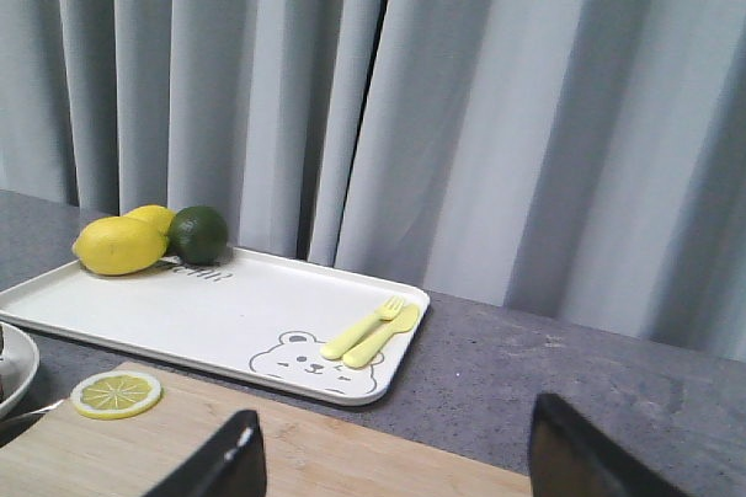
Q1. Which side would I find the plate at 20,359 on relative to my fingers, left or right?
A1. Left.

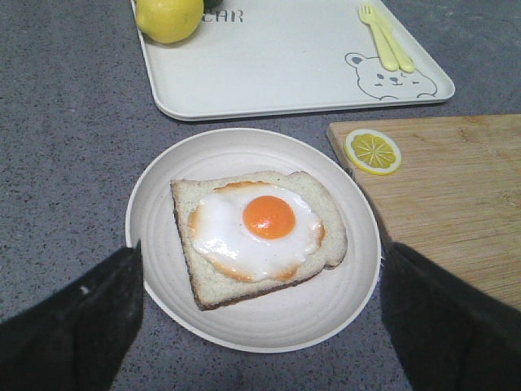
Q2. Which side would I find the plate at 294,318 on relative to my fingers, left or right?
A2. Right.

